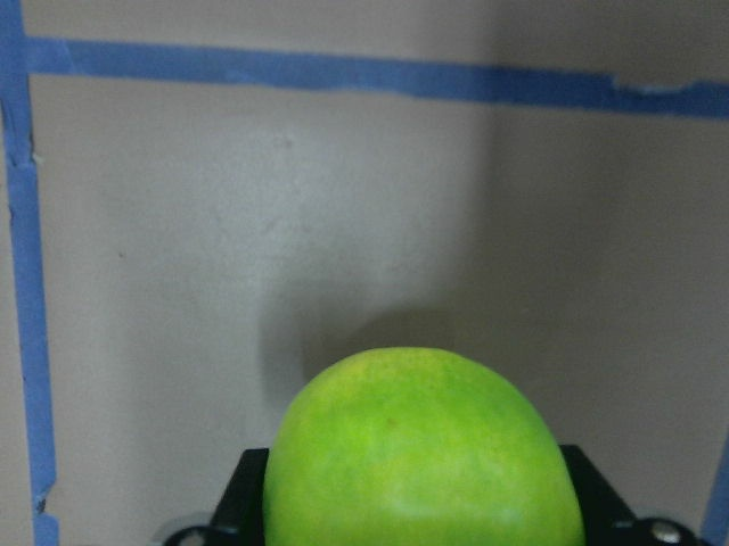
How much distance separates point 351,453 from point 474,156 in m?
0.091

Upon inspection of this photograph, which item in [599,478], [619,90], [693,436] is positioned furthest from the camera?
[693,436]

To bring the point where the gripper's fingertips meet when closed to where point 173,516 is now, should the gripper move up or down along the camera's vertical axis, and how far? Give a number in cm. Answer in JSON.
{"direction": "down", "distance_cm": 3.1}

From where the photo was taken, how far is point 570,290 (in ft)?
0.539

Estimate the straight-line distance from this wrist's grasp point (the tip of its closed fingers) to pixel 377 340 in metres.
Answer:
0.039

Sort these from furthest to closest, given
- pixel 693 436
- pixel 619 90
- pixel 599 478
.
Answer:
1. pixel 693 436
2. pixel 619 90
3. pixel 599 478

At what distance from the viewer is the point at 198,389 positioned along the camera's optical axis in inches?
7.04

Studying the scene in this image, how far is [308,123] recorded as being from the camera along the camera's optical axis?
0.155m

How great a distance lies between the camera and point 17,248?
0.554ft

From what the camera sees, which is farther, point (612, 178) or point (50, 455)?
point (50, 455)

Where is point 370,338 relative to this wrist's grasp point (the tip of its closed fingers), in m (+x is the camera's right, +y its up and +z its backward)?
(-0.011, 0.037, -0.011)

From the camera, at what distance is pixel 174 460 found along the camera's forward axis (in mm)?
186

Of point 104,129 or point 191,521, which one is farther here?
point 191,521

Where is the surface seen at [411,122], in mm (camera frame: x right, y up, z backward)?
(13, 45, -154)

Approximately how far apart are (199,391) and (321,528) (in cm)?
8.0

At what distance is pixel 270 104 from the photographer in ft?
0.506

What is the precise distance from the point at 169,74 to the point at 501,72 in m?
0.096

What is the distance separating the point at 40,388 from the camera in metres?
0.181

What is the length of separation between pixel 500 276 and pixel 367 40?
8.0 cm

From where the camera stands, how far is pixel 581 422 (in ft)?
0.575

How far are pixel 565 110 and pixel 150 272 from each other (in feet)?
0.444

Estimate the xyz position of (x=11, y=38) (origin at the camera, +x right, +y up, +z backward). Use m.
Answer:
(-0.103, 0.069, -0.152)

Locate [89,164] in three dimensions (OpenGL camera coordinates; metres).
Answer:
(-0.085, 0.034, -0.161)

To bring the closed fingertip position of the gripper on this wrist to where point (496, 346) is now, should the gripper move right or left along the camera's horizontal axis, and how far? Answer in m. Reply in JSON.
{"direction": "right", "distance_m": 0.029}

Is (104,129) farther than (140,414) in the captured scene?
No

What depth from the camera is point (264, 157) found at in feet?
0.520

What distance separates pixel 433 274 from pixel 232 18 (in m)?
0.094
